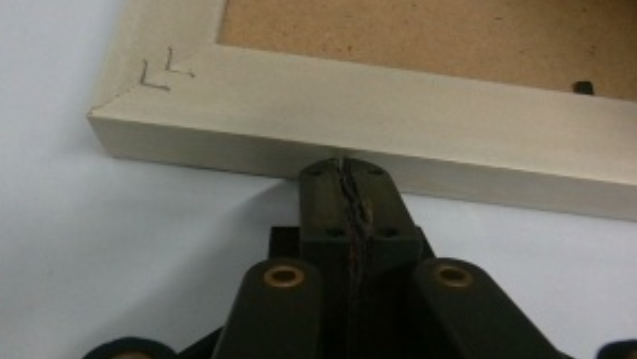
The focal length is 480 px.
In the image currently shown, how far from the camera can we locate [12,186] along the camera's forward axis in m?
0.11

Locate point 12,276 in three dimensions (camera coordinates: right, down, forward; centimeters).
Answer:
(-6.9, 2.2, 10.4)

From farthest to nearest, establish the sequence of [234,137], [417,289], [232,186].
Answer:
[232,186] > [234,137] > [417,289]

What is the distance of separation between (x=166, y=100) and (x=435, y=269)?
0.257 ft

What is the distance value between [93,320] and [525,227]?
0.371 feet

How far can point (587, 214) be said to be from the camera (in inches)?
5.43

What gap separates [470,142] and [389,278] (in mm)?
48

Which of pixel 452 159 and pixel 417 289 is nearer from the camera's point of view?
pixel 417 289

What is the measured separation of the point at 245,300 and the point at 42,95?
0.307 ft

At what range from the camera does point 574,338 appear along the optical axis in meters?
0.12

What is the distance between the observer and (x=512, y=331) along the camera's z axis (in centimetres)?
6.2

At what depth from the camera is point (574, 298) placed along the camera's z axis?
0.411 feet

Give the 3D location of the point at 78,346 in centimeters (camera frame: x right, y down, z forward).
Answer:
(-5.3, 3.7, 10.2)

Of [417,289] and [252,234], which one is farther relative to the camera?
[252,234]

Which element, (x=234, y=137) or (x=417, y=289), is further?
(x=234, y=137)

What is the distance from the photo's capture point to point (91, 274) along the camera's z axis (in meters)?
0.11

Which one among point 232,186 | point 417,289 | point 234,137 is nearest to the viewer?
point 417,289

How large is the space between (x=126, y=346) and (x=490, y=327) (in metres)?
0.05

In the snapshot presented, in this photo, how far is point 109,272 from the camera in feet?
0.36

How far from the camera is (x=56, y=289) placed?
10.6cm

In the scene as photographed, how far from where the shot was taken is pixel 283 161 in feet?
0.37

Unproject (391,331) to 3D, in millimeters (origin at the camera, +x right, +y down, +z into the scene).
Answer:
(12, 26, 81)

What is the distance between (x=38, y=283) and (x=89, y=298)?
1.2cm
